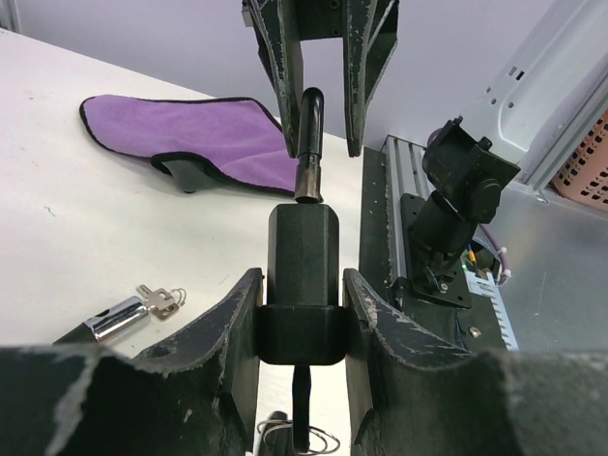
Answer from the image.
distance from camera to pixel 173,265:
13.7 in.
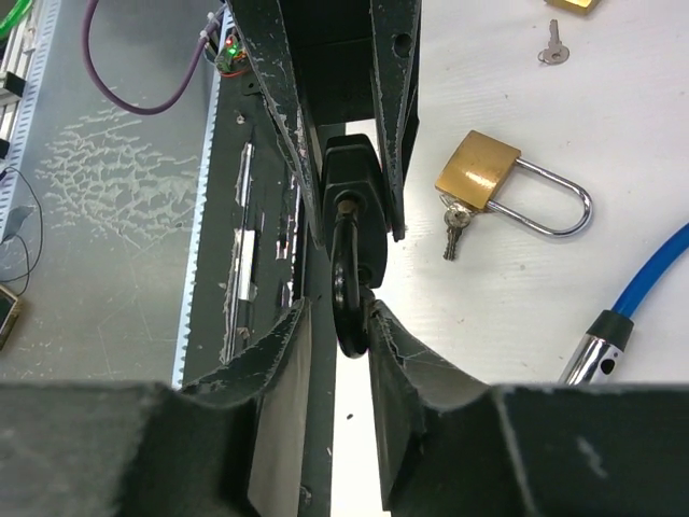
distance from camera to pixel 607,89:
12.9 in.
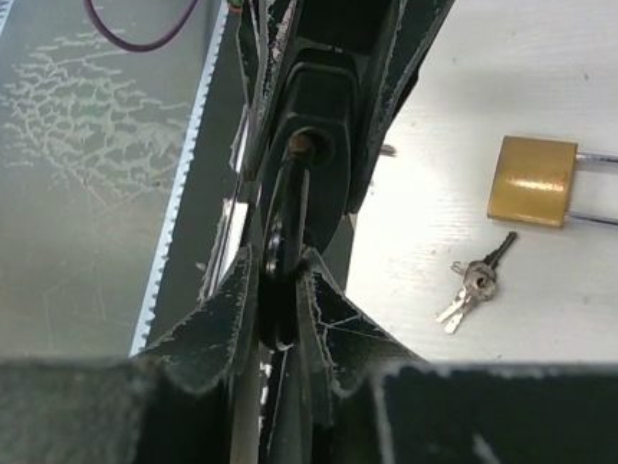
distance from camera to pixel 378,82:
7.0 in.
